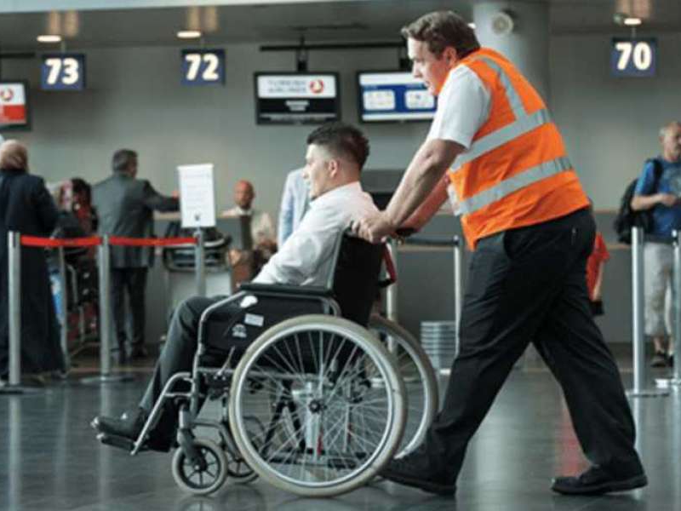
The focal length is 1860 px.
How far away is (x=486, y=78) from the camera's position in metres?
5.89

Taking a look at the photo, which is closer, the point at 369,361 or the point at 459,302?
the point at 369,361

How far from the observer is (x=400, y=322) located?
17342 millimetres

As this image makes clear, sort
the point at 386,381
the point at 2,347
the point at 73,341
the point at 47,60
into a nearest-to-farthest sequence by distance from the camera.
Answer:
the point at 386,381 → the point at 2,347 → the point at 73,341 → the point at 47,60

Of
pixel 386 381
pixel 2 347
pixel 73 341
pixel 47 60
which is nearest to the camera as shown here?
pixel 386 381

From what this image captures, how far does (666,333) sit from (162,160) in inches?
257

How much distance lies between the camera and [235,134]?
18.5m

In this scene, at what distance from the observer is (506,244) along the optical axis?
19.4 ft

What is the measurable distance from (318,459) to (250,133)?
12.7m

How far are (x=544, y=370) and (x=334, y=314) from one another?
7.45 meters

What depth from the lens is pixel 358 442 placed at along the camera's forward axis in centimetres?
599

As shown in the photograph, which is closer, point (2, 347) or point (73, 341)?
point (2, 347)

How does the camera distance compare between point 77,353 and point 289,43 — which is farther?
point 289,43

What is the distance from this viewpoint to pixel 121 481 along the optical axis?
6.47 meters

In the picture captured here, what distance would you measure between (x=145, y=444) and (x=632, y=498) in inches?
62.8

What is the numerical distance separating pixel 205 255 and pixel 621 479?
33.8 ft

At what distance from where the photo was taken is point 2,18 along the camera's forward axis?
50.5 ft

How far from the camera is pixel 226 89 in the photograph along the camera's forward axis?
18.5m

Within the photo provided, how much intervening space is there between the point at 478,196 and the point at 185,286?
1072 centimetres

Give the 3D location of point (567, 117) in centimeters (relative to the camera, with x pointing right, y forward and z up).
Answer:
(218, 1796, 132)

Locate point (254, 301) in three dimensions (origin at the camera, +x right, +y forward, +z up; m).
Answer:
(-0.28, 6.11, -0.15)

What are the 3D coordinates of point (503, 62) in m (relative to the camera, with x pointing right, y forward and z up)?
(0.53, 6.01, 0.62)

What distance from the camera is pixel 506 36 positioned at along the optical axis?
1471cm
